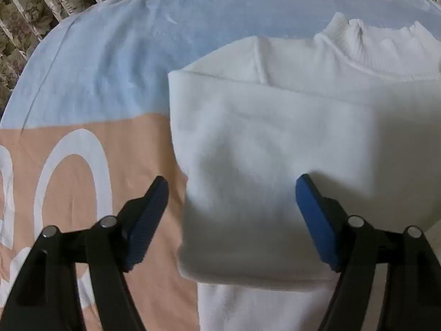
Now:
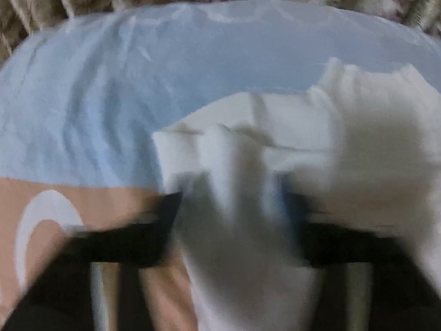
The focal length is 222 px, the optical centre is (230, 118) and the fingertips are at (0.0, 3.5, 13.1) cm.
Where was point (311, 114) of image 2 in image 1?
[315, 54]
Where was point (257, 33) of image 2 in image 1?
out of view
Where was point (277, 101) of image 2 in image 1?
[284, 44]
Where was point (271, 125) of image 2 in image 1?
[277, 65]
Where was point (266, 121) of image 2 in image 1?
[272, 61]
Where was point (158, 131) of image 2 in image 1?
[174, 70]
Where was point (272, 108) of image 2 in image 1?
[279, 52]
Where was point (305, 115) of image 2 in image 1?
[309, 57]
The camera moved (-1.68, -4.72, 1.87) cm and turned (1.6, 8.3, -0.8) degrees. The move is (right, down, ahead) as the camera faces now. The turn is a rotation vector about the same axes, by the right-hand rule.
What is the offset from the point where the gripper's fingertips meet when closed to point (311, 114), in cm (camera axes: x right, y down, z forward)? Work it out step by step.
In image 1: (315, 54)
Lens distortion: too large to triangulate
Estimated depth ≈ 16.9 cm
Right of the camera ≈ 6.4 cm
Down from the camera ≈ -0.4 cm
Offset = (right, down, depth) - fingertips = (6.4, -0.4, 16.9) - (0.0, 3.5, 13.1) = (6.4, -3.9, 3.8) cm
Would closing now pinch that exact spot? no
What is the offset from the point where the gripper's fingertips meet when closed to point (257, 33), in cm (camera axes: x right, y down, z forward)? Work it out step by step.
In image 1: out of view, so can't triangulate
Estimated depth ≈ 23.3 cm
Right of the camera ≈ 3.0 cm
Down from the camera ≈ -9.5 cm
Offset = (right, down, depth) - fingertips = (3.0, -9.5, 23.3) - (0.0, 3.5, 13.1) = (3.0, -13.0, 10.2) cm
Would closing now pinch that exact spot? no
